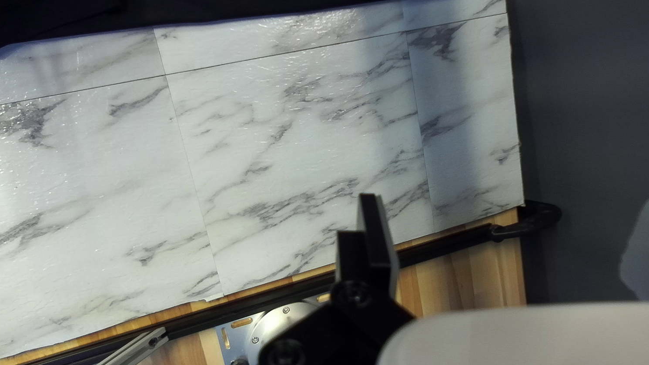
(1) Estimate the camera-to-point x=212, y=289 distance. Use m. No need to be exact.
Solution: 0.57
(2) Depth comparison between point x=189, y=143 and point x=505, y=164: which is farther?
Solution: point x=505, y=164
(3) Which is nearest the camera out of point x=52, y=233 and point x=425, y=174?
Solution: point x=52, y=233
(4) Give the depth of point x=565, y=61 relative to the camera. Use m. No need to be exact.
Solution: 0.61
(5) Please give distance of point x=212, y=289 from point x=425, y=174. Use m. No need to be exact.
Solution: 0.32
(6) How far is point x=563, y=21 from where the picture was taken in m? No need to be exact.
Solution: 0.60
